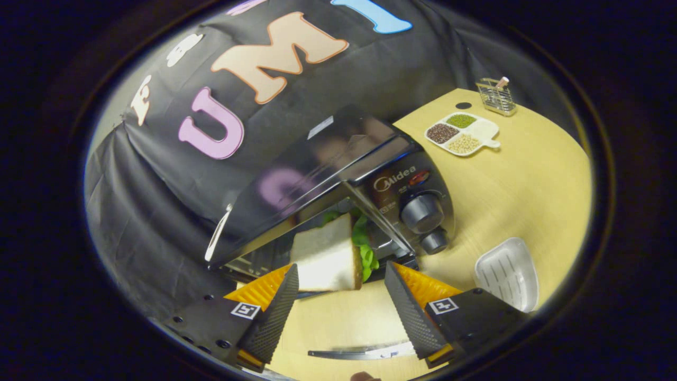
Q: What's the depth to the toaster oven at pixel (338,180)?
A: 11.3 cm
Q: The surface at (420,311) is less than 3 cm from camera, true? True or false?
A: False
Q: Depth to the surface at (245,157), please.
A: 58.4 cm
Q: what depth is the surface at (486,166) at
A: 22.7 cm
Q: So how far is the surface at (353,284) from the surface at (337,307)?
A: 14.2 cm
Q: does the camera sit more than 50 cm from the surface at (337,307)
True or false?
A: False
